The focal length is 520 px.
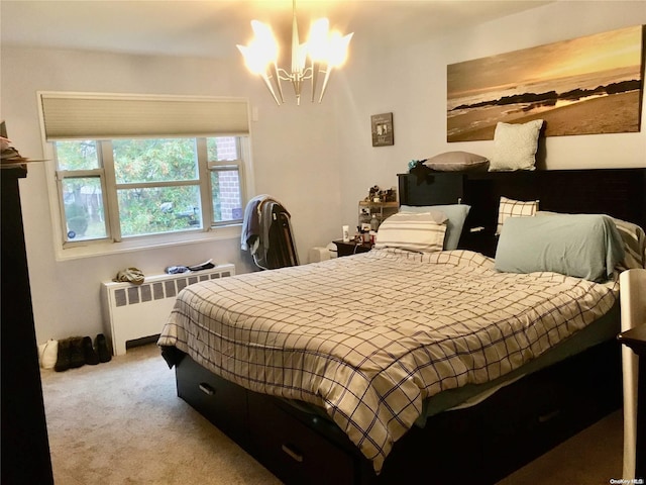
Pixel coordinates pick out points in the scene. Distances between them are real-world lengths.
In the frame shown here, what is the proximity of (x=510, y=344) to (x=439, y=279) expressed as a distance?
2.67ft

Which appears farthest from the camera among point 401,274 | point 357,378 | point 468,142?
point 468,142

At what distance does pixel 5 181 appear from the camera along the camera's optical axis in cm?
132

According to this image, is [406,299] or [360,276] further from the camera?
[360,276]

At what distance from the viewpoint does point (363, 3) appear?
123 inches

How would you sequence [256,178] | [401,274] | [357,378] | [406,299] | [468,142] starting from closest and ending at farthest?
[357,378]
[406,299]
[401,274]
[468,142]
[256,178]

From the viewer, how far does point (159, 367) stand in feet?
12.5

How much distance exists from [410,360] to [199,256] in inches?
122

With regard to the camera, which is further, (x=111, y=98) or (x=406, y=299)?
(x=111, y=98)

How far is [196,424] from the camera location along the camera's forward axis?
9.58 feet

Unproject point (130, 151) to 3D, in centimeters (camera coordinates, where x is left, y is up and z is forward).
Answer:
(161, 76, 438)

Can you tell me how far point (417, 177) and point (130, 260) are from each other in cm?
244

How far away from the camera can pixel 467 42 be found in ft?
12.8

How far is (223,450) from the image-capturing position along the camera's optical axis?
104 inches

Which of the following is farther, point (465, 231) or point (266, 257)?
point (266, 257)

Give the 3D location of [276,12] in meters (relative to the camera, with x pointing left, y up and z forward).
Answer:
(0.28, 1.39, 3.18)

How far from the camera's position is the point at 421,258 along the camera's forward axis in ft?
11.6

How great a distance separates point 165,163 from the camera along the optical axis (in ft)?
14.9

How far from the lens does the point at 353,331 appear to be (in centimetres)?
212

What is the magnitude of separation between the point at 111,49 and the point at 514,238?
3229 mm

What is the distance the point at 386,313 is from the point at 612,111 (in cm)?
197

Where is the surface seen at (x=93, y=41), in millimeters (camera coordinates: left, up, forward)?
(1641, 1432, 3742)

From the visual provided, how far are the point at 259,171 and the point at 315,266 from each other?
174cm
